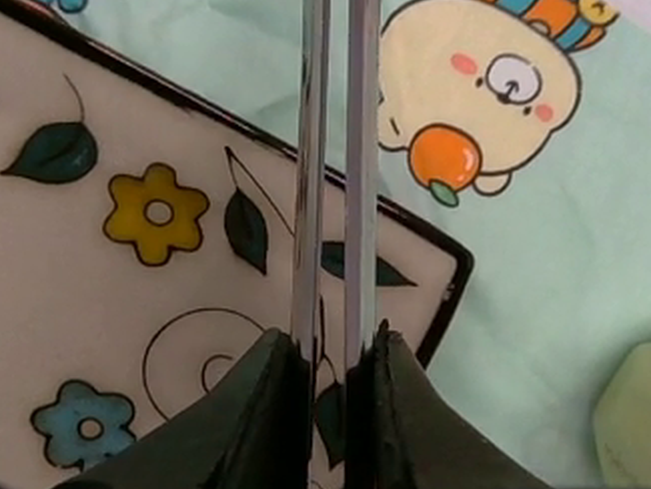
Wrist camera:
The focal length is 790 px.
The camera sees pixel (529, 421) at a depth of 291 millimetres.
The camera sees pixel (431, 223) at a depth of 260 millimetres.
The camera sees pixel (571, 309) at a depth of 284 millimetres.
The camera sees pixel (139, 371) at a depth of 271 millimetres.
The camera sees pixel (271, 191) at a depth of 256 millimetres.
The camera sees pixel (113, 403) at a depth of 273 millimetres.
